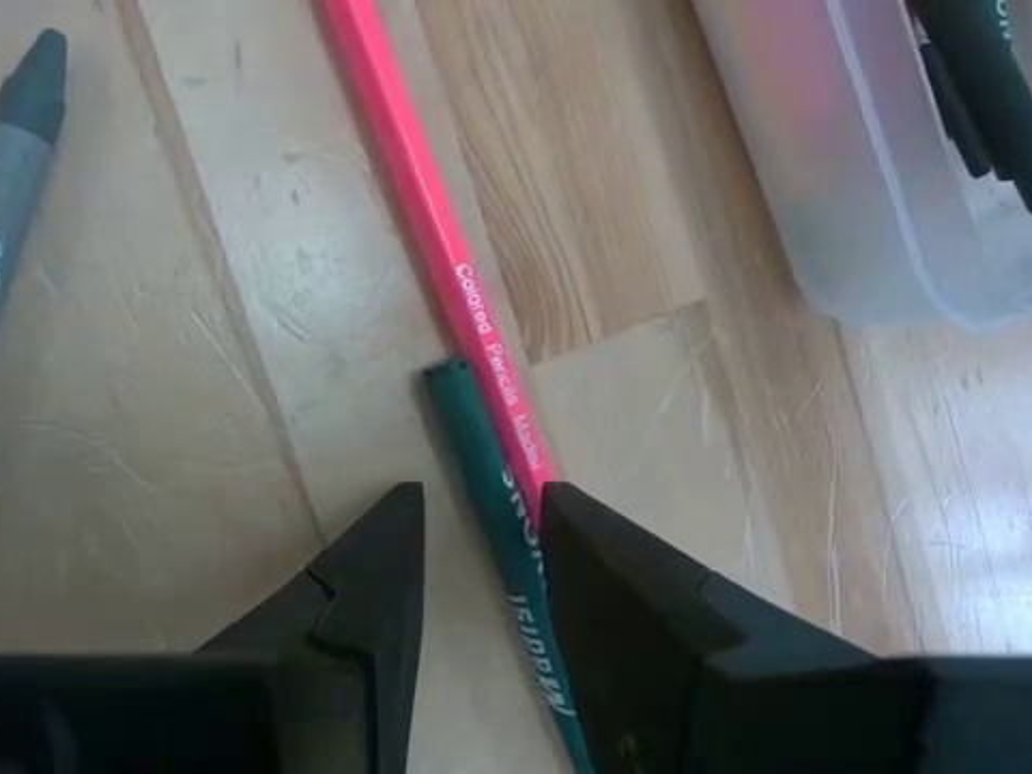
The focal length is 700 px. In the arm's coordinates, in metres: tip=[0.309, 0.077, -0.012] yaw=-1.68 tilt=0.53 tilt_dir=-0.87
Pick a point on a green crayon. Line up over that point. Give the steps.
Green crayon: pixel (506, 538)
Spot straight below the gripper: (470, 507)
Error right in the image ≈ 0.007 m
Error up in the image ≈ -0.005 m
Image right, in the arm's axes = (cos(yaw), sin(yaw)) = (cos(-1.68), sin(-1.68)) = (-0.109, -0.994)
Image up, in the arm's axes = (-sin(yaw), cos(yaw)) = (0.994, -0.109)
Move = error right * image right + error up * image up = 0.007 * (-0.109, -0.994) + (-0.005) * (0.994, -0.109) = (-0.006, -0.006) m
Goal = tip + move = (0.309, 0.077) + (-0.006, -0.006) = (0.303, 0.071) m
Distance to move = sqrt((-0.006)^2 + (-0.006)^2) = 0.008 m
Lined up before the move (within 0.02 m)? 0.008 < 0.02, so yes
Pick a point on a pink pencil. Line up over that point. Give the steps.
Pink pencil: pixel (416, 194)
Spot straight below the gripper: (470, 507)
Error right in the image ≈ -0.009 m
Error up in the image ≈ 0.050 m
Image right, in the arm's axes = (cos(yaw), sin(yaw)) = (cos(-1.68), sin(-1.68)) = (-0.109, -0.994)
Image up, in the arm's axes = (-sin(yaw), cos(yaw)) = (0.994, -0.109)
Move = error right * image right + error up * image up = -0.009 * (-0.109, -0.994) + 0.050 * (0.994, -0.109) = (0.051, 0.003) m
Goal = tip + move = (0.309, 0.077) + (0.051, 0.003) = (0.360, 0.080) m
Distance to move = sqrt(0.051^2 + 0.003^2) = 0.051 m
Lined up before the move (within 0.02 m)? 0.051 >= 0.02, so no
